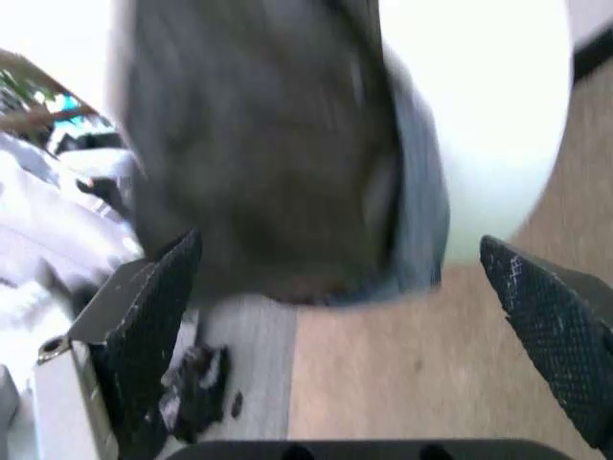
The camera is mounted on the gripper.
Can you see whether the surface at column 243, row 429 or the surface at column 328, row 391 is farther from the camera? The surface at column 243, row 429
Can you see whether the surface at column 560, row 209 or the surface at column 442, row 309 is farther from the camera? The surface at column 442, row 309
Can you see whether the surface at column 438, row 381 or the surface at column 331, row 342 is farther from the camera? The surface at column 331, row 342
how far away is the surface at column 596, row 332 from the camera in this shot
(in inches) About 2.8 inches
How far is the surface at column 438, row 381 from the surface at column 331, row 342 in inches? About 11.2 inches
